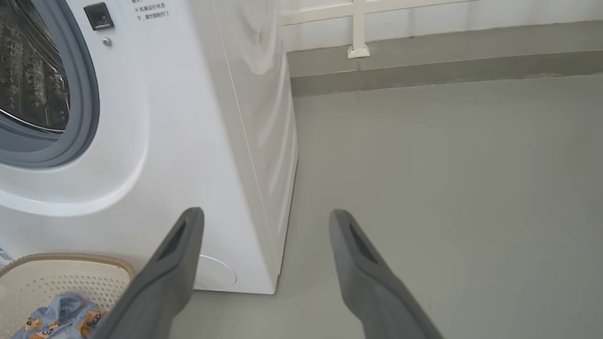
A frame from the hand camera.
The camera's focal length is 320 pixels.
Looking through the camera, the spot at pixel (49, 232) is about 44.8 cm away.
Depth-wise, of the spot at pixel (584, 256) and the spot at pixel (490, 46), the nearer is the spot at pixel (584, 256).
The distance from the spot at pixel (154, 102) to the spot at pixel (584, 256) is 63.9 cm.
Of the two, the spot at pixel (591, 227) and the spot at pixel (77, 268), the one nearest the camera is the spot at pixel (77, 268).
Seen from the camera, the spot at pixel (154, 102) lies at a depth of 28.7 cm.
